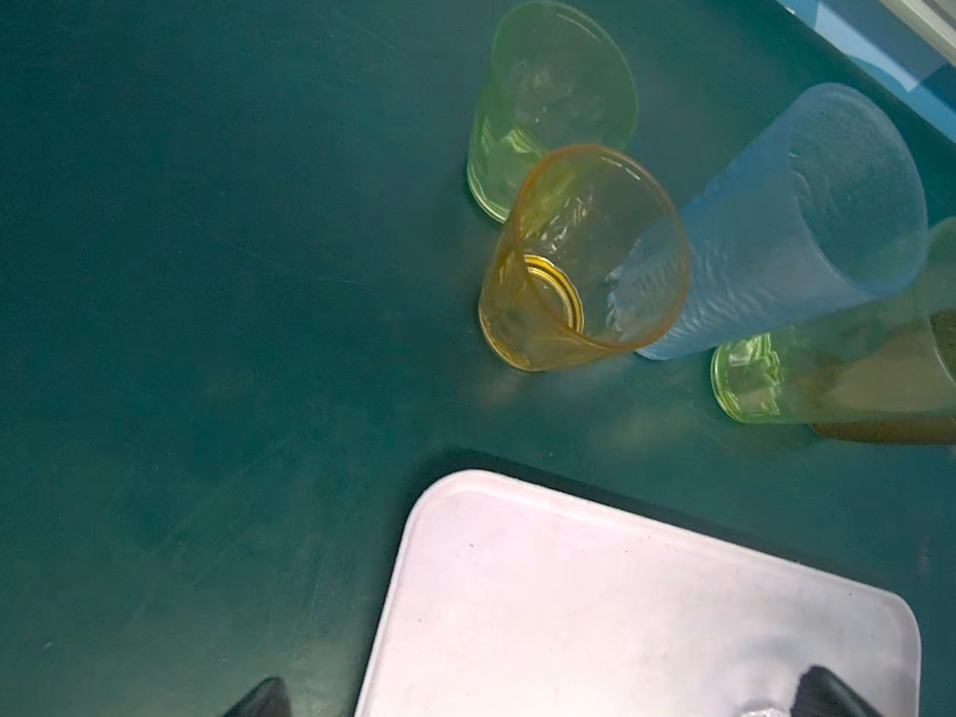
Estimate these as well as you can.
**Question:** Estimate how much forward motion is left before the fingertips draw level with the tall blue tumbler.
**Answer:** The approach-axis offset between the TCP and the tall blue tumbler is 5.2 inches.

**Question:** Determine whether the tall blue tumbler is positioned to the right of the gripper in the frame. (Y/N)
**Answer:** Y

